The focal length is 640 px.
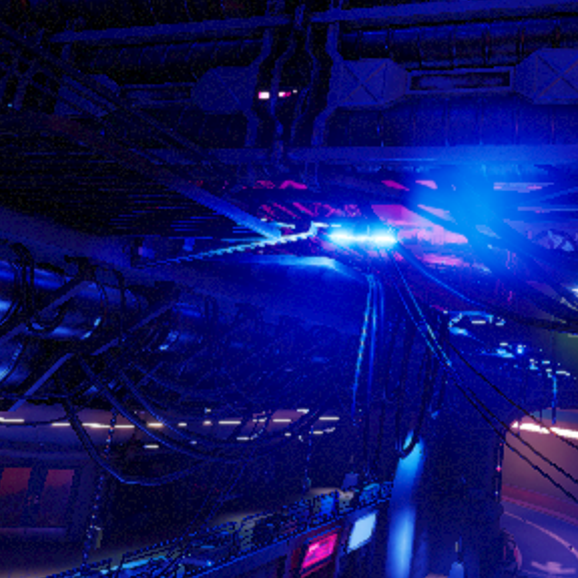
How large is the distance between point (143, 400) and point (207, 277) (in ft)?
9.36

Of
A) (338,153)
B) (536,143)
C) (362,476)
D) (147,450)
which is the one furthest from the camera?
(362,476)

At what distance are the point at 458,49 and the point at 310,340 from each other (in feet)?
23.3

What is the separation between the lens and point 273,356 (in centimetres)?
1359

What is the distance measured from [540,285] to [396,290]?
111 ft

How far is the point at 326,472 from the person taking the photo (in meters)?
44.0

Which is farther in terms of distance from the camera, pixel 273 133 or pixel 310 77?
pixel 310 77

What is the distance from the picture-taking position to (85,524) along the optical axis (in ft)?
86.9

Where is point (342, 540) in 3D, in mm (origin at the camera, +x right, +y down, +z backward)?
(2962, 12180, -32878)

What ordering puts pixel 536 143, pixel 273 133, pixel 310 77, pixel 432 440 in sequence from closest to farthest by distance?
pixel 536 143 < pixel 273 133 < pixel 310 77 < pixel 432 440

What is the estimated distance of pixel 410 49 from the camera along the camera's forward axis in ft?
29.6

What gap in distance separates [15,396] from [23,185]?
2.64m

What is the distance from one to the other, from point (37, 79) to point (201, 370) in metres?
6.14

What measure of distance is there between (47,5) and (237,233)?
8281mm

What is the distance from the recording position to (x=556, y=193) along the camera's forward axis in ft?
26.1

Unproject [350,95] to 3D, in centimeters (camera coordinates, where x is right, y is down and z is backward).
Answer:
(91, -276, -887)

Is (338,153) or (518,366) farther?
(518,366)

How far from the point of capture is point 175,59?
11.0 metres

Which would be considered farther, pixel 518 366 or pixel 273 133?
pixel 518 366

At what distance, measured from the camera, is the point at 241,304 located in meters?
10.7

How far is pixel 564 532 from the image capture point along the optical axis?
56.3 metres

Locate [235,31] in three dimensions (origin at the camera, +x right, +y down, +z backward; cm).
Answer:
(-76, -406, -1003)

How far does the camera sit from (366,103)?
28.6 ft
